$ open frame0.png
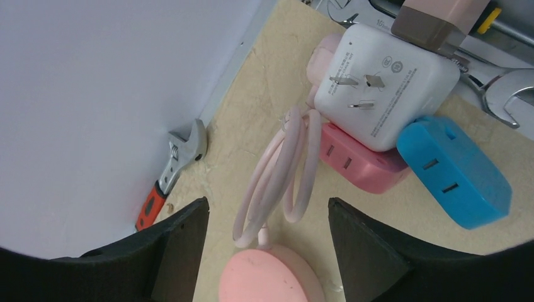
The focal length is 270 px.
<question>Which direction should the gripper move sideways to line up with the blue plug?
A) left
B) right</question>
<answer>B</answer>
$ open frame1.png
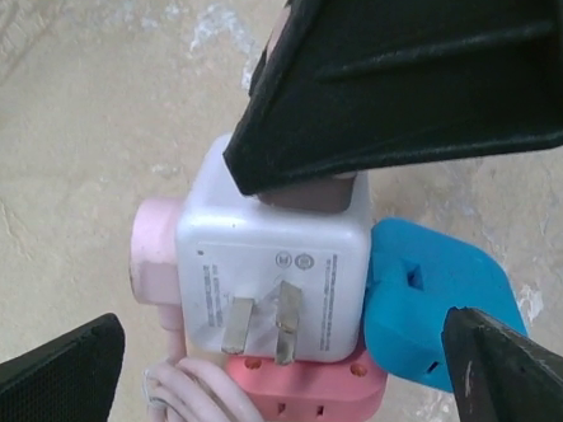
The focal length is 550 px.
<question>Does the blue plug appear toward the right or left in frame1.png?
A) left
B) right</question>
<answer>B</answer>
